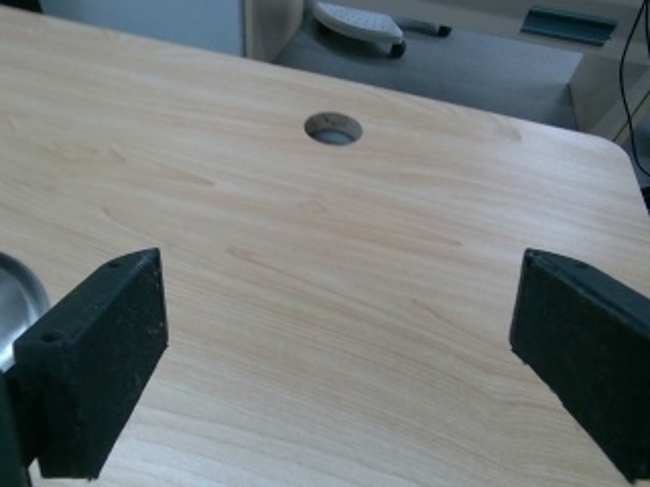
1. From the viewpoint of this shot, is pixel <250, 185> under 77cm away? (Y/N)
Y.
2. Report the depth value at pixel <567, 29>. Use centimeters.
119
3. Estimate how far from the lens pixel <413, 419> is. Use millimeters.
217
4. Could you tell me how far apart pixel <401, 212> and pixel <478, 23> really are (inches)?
45
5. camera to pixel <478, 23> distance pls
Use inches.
49
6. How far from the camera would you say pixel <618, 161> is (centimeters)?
39
